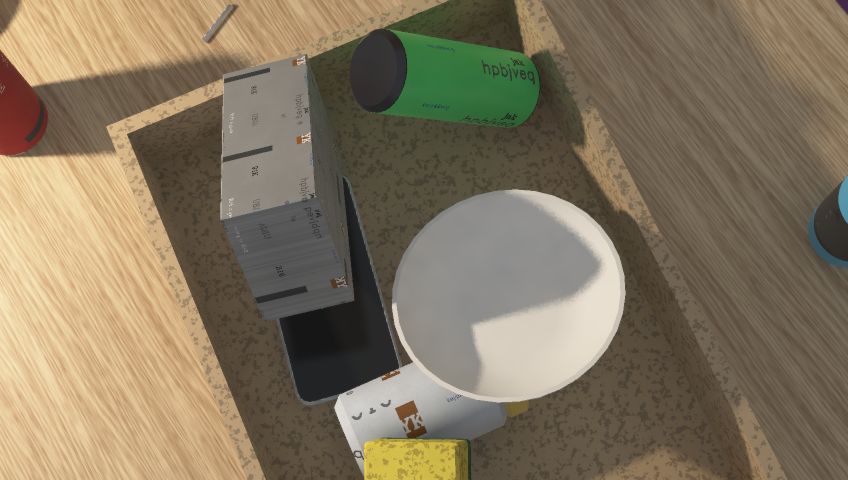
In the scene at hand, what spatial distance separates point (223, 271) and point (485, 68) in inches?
9.10

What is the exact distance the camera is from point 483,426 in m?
0.80

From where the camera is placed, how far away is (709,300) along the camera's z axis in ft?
2.84

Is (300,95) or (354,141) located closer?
(300,95)

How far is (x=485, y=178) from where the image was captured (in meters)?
0.89

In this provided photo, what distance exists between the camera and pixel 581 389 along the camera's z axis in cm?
84.7

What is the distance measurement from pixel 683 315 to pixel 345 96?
293mm

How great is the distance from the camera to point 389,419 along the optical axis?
0.78 metres

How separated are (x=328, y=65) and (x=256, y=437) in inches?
10.11

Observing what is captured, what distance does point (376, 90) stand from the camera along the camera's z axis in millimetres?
784

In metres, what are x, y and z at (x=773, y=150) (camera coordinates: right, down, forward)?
(0.249, -0.064, 0.893)

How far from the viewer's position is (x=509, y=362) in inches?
30.99

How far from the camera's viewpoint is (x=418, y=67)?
778 millimetres

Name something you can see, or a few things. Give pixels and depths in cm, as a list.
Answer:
- box (284, 189): 72.9 cm
- can (443, 79): 79.4 cm

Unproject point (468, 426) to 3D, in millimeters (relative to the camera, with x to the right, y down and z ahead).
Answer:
(28, 118, 792)

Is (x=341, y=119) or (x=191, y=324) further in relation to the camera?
(x=341, y=119)

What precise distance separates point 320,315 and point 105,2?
0.29 metres

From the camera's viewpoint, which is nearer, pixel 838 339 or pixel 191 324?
pixel 191 324
